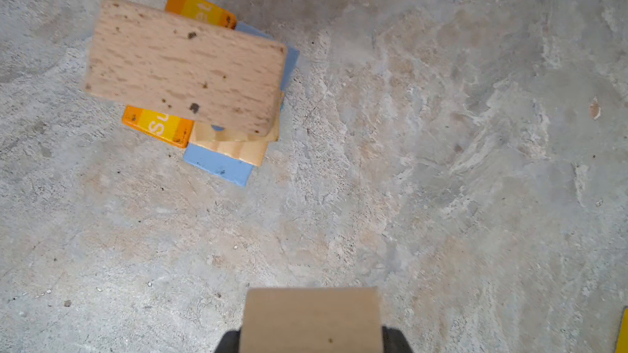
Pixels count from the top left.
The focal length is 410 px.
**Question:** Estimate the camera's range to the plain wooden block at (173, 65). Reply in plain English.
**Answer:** The plain wooden block at (173, 65) lies at roughly 0.130 m from the camera.

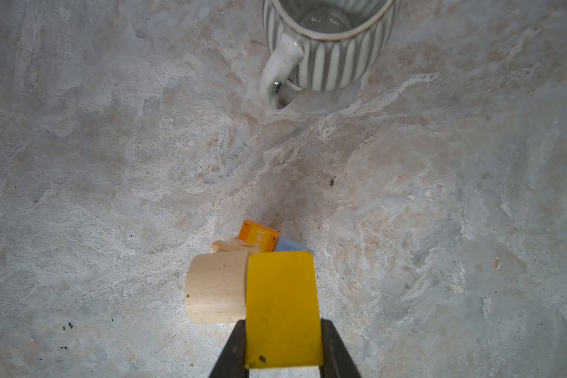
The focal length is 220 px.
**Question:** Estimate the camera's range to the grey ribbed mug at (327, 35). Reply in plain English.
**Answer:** The grey ribbed mug at (327, 35) lies at roughly 0.136 m from the camera.

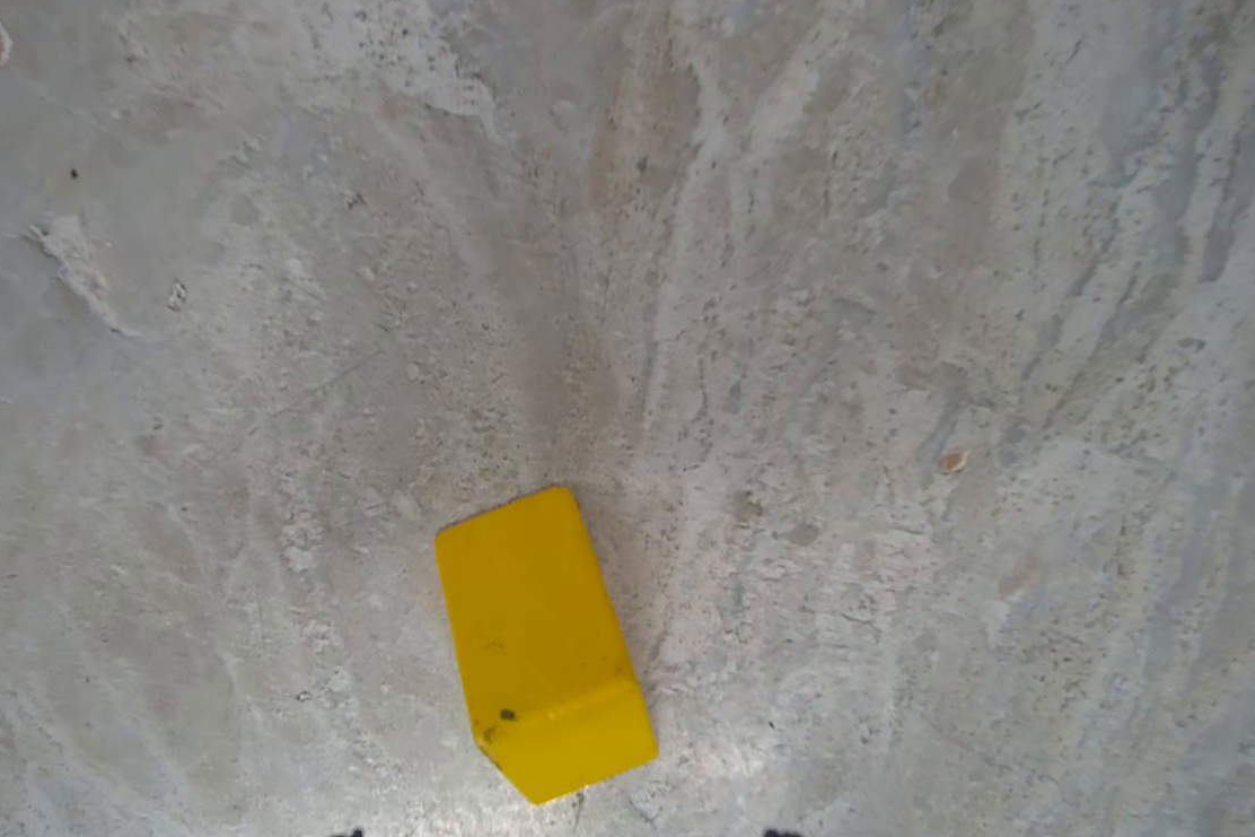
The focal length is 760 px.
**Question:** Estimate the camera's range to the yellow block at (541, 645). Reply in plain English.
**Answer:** The yellow block at (541, 645) lies at roughly 0.136 m from the camera.

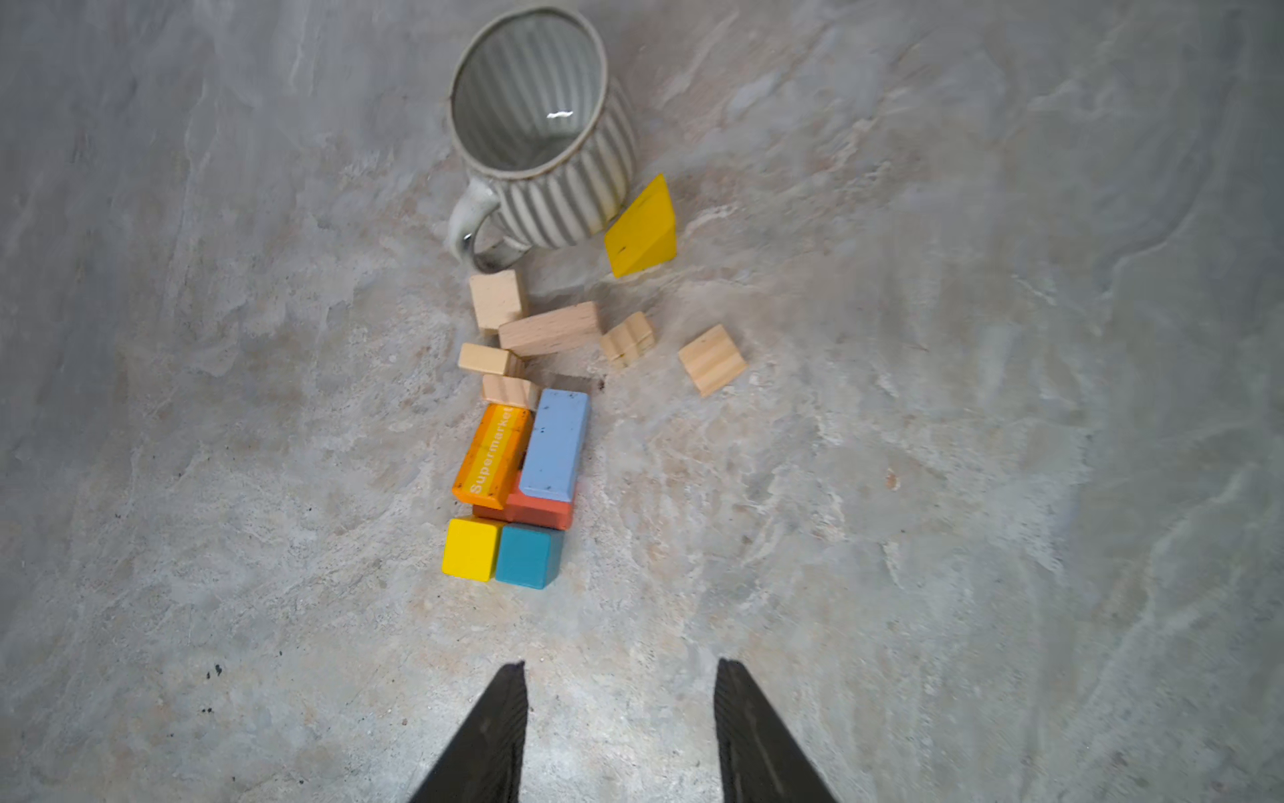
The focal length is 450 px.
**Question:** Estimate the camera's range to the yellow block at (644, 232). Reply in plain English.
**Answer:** The yellow block at (644, 232) lies at roughly 0.264 m from the camera.

